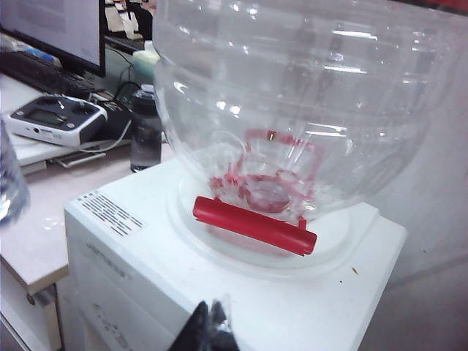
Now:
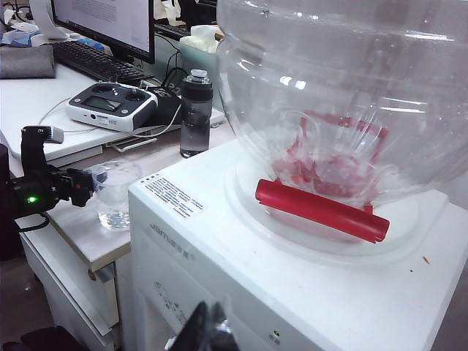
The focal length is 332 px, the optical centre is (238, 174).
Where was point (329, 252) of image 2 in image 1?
[265, 267]
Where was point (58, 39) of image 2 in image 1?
[3, 49]
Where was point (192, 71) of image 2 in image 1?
[143, 86]
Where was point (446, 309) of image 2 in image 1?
[371, 318]
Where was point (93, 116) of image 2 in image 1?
[36, 130]
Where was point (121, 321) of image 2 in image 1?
[63, 346]
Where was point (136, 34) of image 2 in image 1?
[86, 46]
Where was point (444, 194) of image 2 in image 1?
[375, 207]
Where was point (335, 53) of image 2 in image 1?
[260, 81]
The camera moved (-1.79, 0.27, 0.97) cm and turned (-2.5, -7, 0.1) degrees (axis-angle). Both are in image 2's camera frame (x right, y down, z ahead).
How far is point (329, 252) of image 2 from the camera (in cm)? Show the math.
In image 1: (265, 267)
Lens distortion: small
Without the rotation = (265, 267) rotated by (2.5, 7, -0.1) degrees = (306, 253)
Parallax in x = 306 - 329 = -23 px
Pixels from centre = 306 - 238 = 68 px
Depth = (focal length · move right - pixels from centre · move ahead) / parallax = (332 · (-1.79) - 68 · 0.97) / (-23) = (-594.28 - 65.96) / (-23) = -660.24 / (-23) = 28.7 cm
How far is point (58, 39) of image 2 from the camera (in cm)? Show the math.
In image 1: (3, 49)
Lens distortion: small
Without the rotation = (3, 49) rotated by (2.5, 7, -0.1) degrees = (56, 43)
Parallax in y = 43 - 39 = 4 px, too small to triangulate
Estimated depth ≈ 131.3 cm
